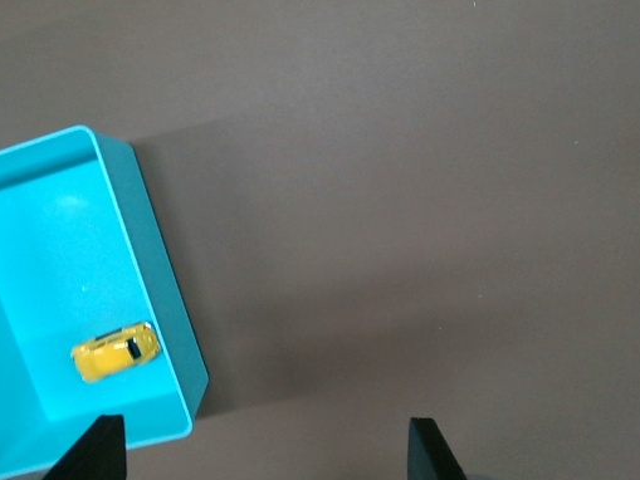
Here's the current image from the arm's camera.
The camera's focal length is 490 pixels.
lens-to-spot at (592, 339) distance ... 0.55 metres
the spot at (113, 409) depth ... 0.58 metres
line length the spot at (592, 339) to the spot at (504, 25) ... 0.35 metres
the spot at (527, 185) depth from viewpoint ... 0.53 metres
the spot at (504, 25) depth ... 0.50 metres
distance from camera to the spot at (228, 53) ... 0.51 metres
